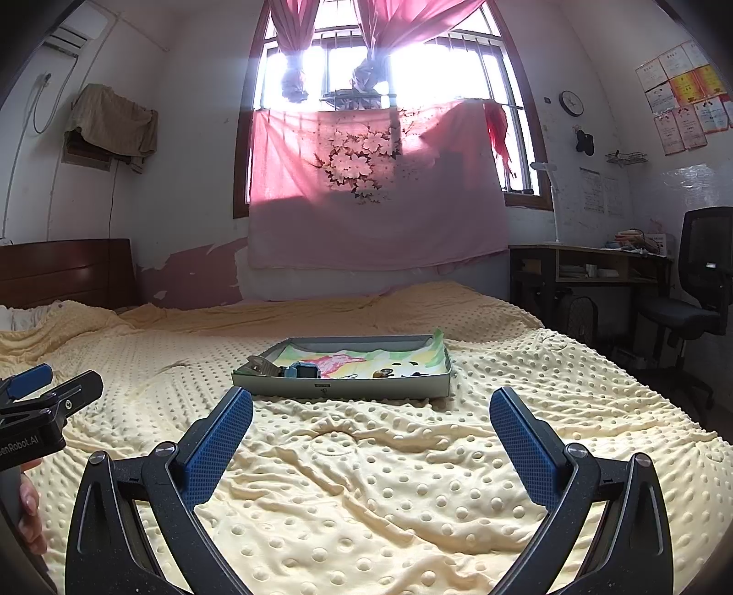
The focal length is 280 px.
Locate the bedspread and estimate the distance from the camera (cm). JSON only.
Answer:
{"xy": [367, 481], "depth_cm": 21.8}

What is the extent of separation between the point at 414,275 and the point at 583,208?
1.145 metres

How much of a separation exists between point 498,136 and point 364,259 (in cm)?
103.9

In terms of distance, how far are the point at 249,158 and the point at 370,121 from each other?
0.677m

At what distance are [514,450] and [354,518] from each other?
16.2 cm

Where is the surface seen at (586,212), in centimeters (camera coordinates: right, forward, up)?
(129.4, 122.6, 57.4)

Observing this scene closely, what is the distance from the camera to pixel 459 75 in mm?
1214

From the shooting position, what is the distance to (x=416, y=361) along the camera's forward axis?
523 millimetres

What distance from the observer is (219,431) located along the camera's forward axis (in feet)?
0.263

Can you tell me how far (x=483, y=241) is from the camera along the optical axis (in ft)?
4.103

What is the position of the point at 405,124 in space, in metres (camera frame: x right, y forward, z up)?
(0.191, 1.222, 0.955)

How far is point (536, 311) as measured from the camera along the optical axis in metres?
1.093

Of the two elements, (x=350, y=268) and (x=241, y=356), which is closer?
(x=241, y=356)

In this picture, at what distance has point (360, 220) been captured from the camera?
1.298 m

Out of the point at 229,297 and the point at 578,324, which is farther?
the point at 229,297

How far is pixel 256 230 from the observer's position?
4.352 feet

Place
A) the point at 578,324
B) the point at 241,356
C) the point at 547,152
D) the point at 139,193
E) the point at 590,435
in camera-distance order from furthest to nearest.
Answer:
the point at 139,193 → the point at 547,152 → the point at 578,324 → the point at 241,356 → the point at 590,435

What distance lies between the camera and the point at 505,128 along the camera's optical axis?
1.196 m

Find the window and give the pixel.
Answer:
(394,61)

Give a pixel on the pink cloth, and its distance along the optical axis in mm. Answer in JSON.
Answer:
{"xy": [376, 192], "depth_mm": 1280}
